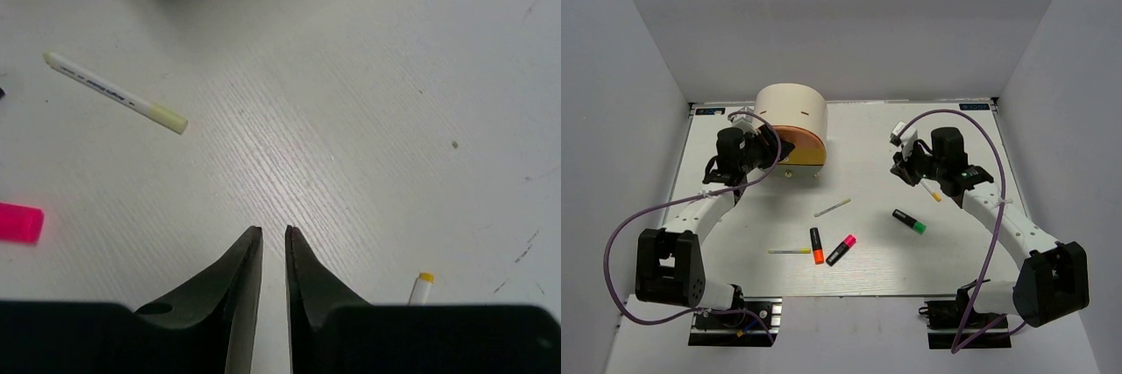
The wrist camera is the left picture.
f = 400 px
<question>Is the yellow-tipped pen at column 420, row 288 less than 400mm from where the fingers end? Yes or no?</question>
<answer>yes</answer>
